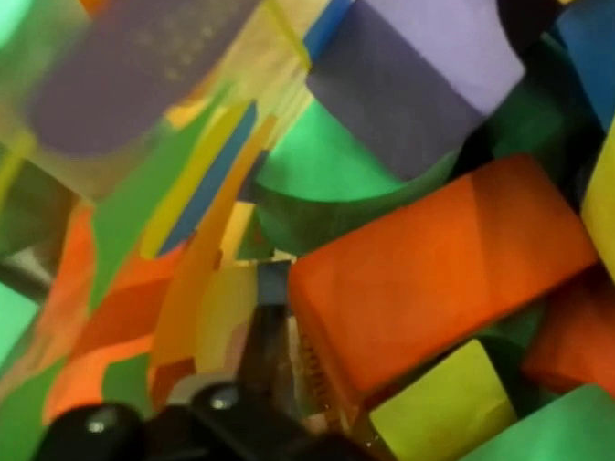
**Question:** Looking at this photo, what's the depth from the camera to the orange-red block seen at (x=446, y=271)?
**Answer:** 16.2cm

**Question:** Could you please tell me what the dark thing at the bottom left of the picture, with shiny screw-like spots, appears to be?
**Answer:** Part of the gripper

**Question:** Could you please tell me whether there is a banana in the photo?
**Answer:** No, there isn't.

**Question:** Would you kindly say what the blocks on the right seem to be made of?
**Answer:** They seem to be made of a soft, matte material such as foam.

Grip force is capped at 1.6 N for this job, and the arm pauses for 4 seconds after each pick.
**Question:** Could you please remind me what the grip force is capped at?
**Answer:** The grip force is capped at 1.6 N.

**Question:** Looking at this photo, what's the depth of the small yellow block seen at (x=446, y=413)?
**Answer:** 15.5cm

